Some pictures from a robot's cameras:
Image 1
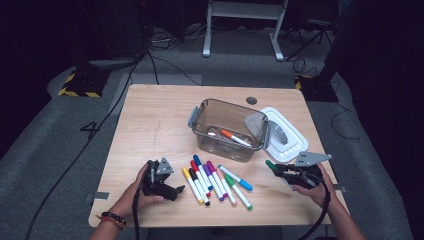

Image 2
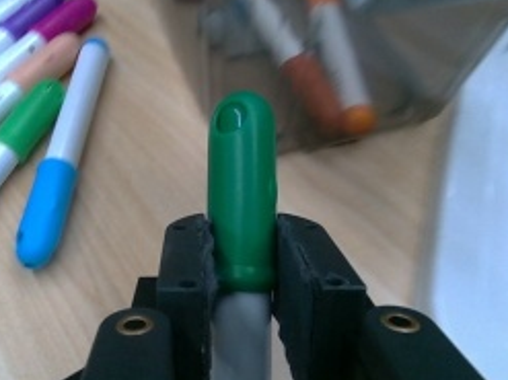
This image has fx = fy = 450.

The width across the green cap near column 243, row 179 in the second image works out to 1.6cm.
